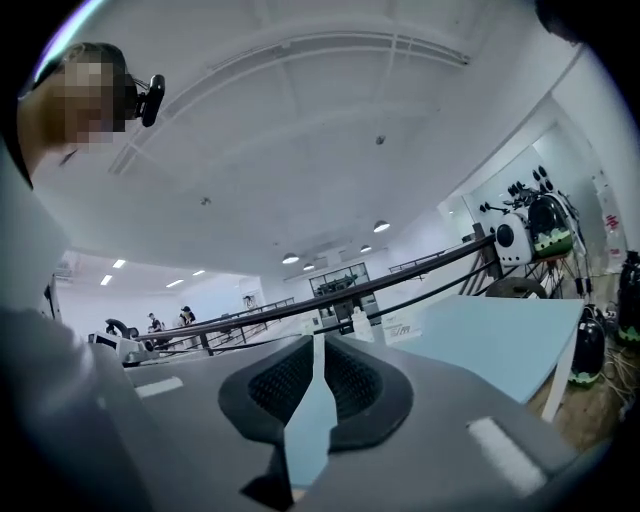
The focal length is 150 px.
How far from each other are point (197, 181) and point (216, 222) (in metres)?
1.274

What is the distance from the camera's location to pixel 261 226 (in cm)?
436.3

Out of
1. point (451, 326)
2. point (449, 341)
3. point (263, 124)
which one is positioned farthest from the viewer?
point (263, 124)

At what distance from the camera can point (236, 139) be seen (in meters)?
1.881

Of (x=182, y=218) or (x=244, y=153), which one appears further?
(x=182, y=218)

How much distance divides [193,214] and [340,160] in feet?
11.580

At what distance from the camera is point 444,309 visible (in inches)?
28.29

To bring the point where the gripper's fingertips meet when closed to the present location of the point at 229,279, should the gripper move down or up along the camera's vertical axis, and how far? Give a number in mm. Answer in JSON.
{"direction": "down", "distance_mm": 817}

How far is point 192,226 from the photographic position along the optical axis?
9.537 ft

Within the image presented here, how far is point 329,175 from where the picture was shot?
3.396 meters

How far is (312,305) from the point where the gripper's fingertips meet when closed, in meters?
0.936

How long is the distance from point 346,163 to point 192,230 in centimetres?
398.3

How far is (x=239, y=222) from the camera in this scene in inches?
148.73

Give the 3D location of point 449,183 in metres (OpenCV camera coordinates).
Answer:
(2.962, -1.719, 2.589)

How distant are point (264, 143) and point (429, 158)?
364.4 centimetres

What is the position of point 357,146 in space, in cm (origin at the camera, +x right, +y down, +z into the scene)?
(82.5, -242.2, 276.0)

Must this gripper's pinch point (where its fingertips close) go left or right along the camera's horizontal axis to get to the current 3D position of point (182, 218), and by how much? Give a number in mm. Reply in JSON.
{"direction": "left", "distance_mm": 3030}

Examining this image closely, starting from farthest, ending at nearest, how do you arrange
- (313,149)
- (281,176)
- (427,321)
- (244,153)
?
(281,176) > (313,149) > (244,153) > (427,321)

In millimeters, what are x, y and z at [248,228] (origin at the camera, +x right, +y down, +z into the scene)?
(-2071, -897, 4157)

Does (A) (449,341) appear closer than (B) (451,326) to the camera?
Yes

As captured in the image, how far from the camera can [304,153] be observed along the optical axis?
2.628 m

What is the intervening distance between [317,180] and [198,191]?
2.645 meters

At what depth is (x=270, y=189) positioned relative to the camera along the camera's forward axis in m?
3.216

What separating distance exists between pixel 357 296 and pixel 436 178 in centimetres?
387.9

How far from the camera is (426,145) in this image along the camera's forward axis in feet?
8.535

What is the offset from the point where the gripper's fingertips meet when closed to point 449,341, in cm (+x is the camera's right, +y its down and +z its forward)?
(49.8, 25.8, 31.5)

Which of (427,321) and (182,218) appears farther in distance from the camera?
(182,218)
